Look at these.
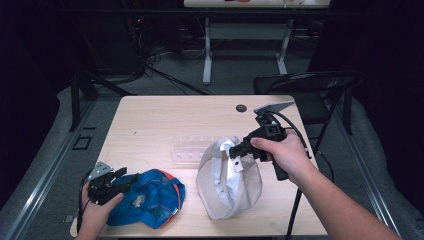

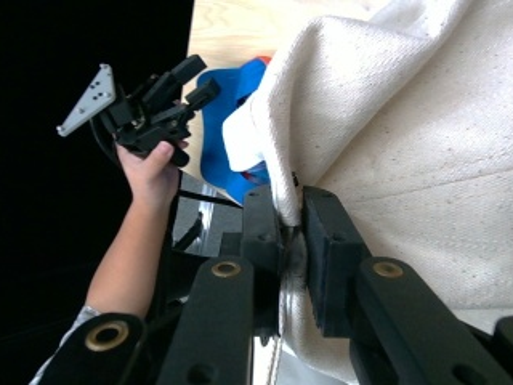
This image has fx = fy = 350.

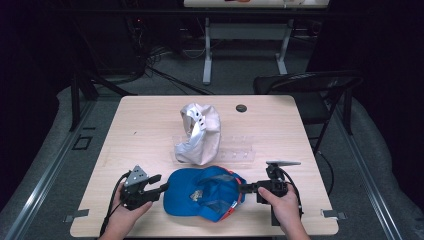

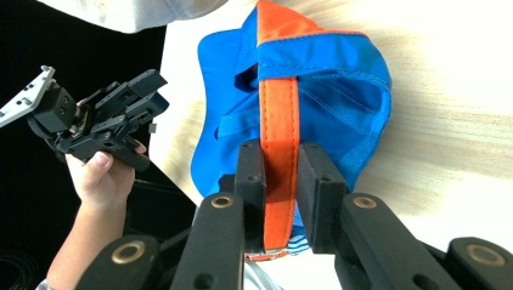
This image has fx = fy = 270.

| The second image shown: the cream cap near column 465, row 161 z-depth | 15 cm. |
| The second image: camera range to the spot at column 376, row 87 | 12 cm. |
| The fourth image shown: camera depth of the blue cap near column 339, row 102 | 14 cm. |
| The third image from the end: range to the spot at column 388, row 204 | 16 cm. |
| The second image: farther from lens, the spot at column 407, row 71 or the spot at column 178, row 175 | The spot at column 178, row 175. |
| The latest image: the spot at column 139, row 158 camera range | 36 cm. |
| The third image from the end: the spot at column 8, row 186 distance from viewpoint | 103 cm. |
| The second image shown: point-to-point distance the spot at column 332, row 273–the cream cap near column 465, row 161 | 11 cm. |
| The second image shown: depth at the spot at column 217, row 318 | 6 cm. |
